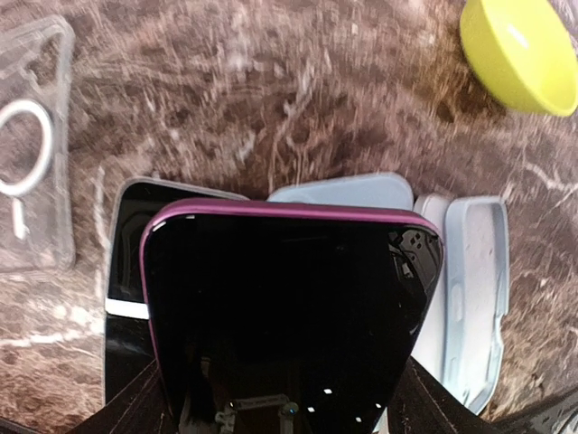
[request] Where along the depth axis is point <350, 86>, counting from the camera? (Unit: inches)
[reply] It's about 6.4 in away.
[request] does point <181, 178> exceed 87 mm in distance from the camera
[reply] yes
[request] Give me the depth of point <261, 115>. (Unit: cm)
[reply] The camera is 15.5 cm from point <261, 115>.
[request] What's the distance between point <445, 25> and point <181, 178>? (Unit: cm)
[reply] It's about 21.1 cm.
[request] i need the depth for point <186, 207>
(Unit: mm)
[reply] It's about 63 mm away.
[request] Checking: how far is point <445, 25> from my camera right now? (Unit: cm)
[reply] Estimated at 17.6 cm.
